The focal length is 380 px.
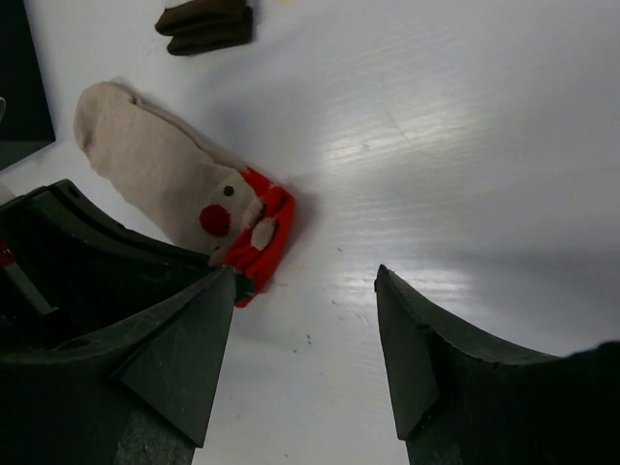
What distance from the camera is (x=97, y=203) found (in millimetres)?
353

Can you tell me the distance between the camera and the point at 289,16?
20.0 centimetres

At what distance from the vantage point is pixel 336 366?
0.733 feet

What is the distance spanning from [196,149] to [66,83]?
198 mm

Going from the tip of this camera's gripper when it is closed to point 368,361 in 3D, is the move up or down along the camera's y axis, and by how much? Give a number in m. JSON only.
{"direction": "down", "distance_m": 0.054}

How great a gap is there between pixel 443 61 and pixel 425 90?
0.013 meters

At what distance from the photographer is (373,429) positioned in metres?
0.216

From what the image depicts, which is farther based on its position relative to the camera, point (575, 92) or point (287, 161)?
point (287, 161)

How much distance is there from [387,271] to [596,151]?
0.285 feet

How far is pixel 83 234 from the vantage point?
0.190 metres

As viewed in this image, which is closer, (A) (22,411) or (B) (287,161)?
(A) (22,411)

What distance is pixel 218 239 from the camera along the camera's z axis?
0.803 feet

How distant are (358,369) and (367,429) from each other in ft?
0.122

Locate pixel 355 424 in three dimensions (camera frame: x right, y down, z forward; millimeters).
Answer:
(22, 115, 224)

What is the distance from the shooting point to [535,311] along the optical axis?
0.157 metres

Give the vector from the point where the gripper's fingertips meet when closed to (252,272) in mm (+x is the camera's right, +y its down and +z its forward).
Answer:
(-34, 7, 77)

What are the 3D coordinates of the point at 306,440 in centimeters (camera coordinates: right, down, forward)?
(-0.7, 13.8, 24.9)

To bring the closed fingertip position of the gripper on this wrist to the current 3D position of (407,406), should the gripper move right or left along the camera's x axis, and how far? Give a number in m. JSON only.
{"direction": "right", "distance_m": 0.028}

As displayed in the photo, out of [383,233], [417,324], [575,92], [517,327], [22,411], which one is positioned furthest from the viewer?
[383,233]

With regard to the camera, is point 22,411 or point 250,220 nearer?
point 22,411

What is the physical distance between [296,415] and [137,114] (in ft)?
0.812

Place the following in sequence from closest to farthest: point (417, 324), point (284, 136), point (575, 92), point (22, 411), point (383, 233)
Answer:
point (22, 411) → point (417, 324) → point (575, 92) → point (383, 233) → point (284, 136)

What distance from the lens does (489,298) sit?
166 mm

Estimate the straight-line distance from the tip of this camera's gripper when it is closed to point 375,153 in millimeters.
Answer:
74

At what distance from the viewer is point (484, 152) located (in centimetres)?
15.7

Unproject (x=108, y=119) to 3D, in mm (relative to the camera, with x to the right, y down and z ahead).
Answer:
(-171, -91, 310)

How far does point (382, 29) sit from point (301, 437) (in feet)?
0.807
